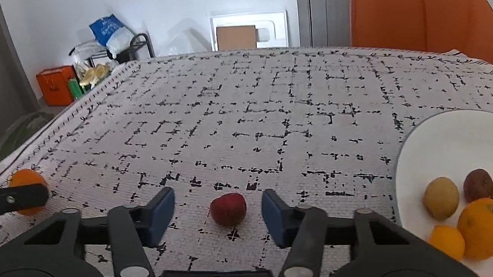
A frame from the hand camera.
Which sits further from the lens, the white round plate at (453,144) or the orange box at (52,81)? orange box
Do you know how wide the small red apple at (227,209) is? (Unit: millimetres) Just the number. 23
Where along the depth axis is the small red apple at (227,209), counting from the camera? (Unit: millimetres) Just the number. 170
